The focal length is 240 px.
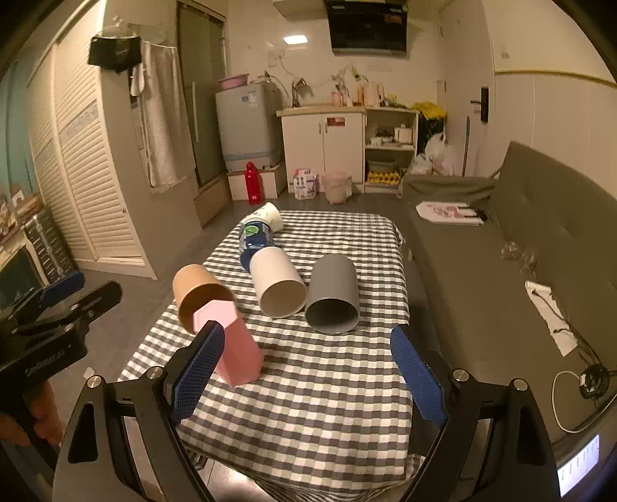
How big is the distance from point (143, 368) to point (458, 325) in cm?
69.1

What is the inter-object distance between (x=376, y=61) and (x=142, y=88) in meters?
2.007

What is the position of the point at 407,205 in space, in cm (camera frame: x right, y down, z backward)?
(50.5, -27.6, -112.6)

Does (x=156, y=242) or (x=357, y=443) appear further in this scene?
(x=156, y=242)

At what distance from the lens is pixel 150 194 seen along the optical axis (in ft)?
3.724

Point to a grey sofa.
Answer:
(521,270)

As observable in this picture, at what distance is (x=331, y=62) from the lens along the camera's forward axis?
1.706 meters

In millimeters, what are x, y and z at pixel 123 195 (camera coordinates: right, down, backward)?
(-959, -328, -926)

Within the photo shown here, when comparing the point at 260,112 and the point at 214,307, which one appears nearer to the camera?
the point at 214,307

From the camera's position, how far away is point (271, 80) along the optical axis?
1.880 meters

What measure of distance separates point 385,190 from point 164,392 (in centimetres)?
222.2

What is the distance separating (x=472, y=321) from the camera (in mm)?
517

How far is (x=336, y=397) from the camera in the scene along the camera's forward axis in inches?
9.18

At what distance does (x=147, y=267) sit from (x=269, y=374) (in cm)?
132.1

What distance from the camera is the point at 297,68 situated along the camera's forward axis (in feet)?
5.870

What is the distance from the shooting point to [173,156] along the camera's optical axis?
1.187m

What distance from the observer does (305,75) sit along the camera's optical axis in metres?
1.824

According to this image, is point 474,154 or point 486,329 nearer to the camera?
point 486,329
